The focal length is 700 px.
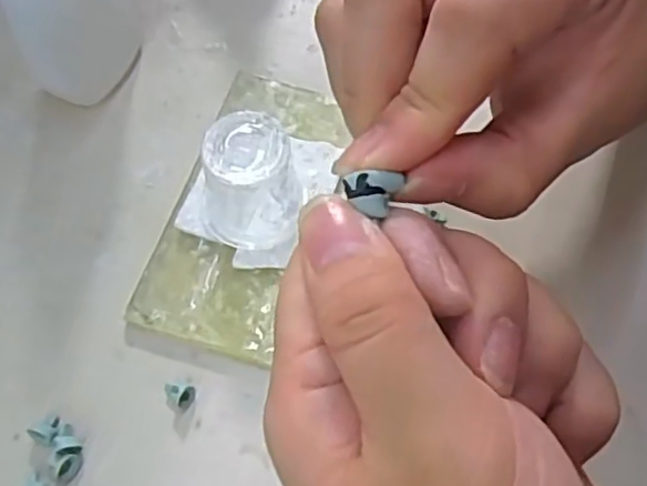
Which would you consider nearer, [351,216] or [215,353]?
[351,216]

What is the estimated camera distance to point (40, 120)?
0.891ft

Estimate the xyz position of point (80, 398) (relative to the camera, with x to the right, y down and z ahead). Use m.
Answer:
(-0.079, 0.050, 0.230)

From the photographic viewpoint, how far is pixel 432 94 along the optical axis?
0.138 meters

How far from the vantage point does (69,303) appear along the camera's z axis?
242 mm

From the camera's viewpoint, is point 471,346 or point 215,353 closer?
point 471,346

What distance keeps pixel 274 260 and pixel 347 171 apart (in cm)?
10.0

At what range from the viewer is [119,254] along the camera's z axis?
0.819 feet

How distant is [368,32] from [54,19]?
0.486ft

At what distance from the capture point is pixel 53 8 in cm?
24.3

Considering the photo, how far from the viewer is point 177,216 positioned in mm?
248

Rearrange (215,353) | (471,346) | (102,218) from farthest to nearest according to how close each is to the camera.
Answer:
(102,218) > (215,353) > (471,346)

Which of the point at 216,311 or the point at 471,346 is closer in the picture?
the point at 471,346

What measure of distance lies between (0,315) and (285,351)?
14.1cm

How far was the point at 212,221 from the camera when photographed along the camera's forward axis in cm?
24.5

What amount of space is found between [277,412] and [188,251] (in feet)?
0.374

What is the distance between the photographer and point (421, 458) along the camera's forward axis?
0.118 meters

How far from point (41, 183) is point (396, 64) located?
16.7 cm

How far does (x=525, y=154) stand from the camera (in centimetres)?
15.0

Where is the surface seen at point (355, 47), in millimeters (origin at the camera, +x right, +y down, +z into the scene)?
(7, -41, 147)

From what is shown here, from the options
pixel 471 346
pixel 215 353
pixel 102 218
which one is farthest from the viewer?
pixel 102 218

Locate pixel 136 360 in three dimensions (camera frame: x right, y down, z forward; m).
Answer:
(-0.062, 0.039, 0.235)

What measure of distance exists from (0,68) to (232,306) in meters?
0.139
